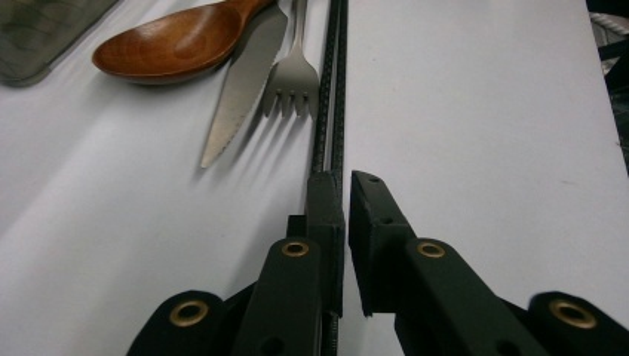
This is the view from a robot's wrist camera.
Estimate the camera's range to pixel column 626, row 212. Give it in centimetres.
14.2 centimetres
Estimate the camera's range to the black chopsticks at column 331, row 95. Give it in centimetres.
15.2 centimetres
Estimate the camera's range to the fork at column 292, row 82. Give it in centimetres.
14.8 centimetres
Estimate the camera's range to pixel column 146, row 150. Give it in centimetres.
12.7 centimetres
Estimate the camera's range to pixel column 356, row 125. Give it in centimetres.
14.6 centimetres
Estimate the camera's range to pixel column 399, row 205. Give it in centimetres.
12.9 centimetres
